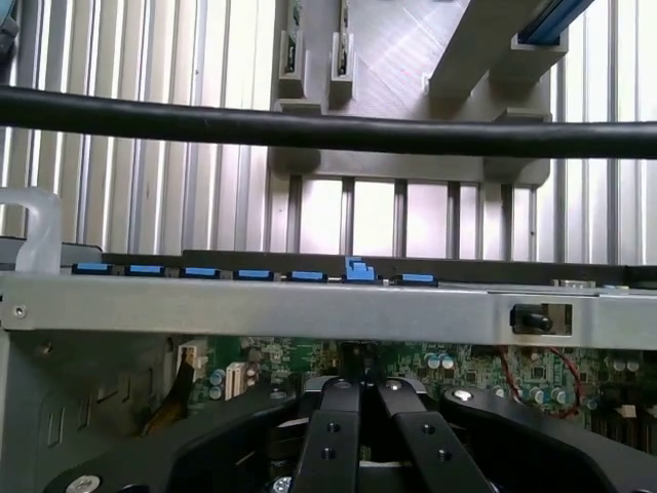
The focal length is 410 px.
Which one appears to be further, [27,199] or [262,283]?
[27,199]

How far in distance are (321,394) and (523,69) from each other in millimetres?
275

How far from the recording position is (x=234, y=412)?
0.098m

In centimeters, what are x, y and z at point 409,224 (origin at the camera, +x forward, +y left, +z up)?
(30.0, -6.0, 2.0)

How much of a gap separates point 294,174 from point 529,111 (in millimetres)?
164

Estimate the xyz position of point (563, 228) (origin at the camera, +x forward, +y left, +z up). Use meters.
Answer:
(0.300, -0.176, 0.017)

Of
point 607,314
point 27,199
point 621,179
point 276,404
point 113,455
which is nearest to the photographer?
point 113,455

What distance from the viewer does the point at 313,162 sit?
293 mm

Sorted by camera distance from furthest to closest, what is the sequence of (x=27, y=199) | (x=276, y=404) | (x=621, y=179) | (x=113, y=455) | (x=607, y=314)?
(x=621, y=179), (x=27, y=199), (x=607, y=314), (x=276, y=404), (x=113, y=455)

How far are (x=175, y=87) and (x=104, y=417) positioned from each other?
23.3 centimetres

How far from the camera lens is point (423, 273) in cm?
28.1

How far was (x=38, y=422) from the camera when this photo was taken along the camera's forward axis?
0.146 meters

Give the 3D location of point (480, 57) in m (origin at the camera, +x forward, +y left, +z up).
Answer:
(0.246, -0.094, 0.119)

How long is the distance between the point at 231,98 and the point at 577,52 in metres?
0.268

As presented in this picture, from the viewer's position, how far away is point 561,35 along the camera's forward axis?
26.0cm

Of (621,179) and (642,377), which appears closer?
(642,377)

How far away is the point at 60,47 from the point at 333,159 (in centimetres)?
22.7

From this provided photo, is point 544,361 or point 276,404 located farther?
point 544,361

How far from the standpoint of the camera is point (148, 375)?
9.31 inches

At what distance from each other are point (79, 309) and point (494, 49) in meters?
0.249

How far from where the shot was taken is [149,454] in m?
0.080

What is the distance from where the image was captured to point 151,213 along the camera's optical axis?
0.298 metres

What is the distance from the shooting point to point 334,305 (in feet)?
0.410
